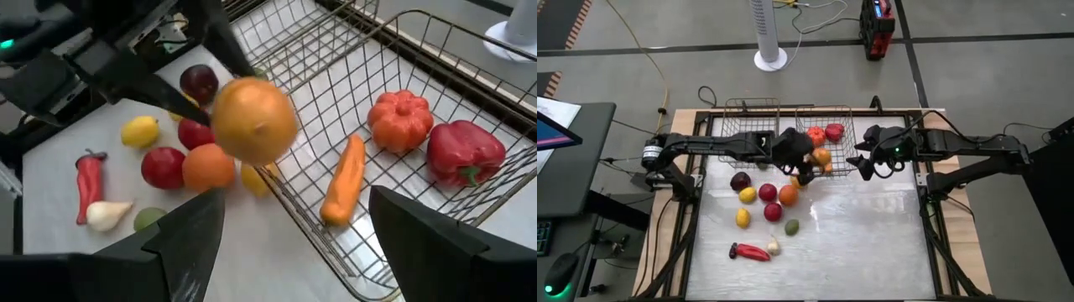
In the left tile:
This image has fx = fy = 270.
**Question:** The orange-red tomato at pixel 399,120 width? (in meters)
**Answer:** 0.075 m

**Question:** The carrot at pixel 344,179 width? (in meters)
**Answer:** 0.036 m

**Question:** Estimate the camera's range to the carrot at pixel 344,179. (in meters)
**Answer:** 0.339 m

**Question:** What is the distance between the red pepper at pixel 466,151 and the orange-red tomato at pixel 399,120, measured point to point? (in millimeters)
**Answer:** 79 mm

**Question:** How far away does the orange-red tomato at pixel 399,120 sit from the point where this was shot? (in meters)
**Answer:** 0.340 m

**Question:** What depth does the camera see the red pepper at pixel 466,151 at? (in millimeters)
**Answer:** 298 mm

